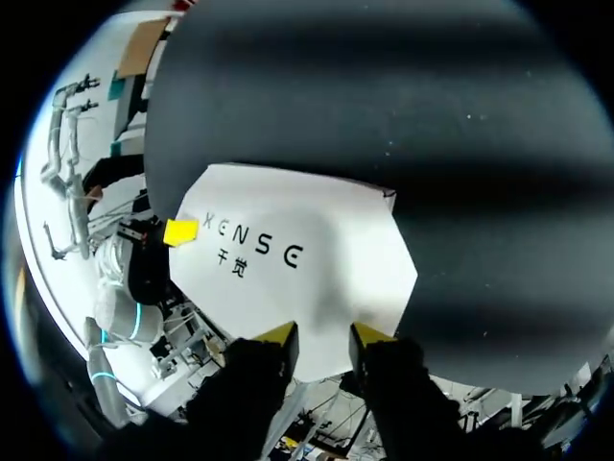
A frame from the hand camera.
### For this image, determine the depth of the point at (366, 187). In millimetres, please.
133 millimetres

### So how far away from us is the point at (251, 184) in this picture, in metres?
0.172 metres

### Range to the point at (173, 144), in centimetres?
29.2 centimetres

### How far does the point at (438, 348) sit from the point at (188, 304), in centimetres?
273.1 centimetres

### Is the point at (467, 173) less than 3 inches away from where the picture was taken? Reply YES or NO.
NO

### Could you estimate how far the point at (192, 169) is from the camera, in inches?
11.0 inches

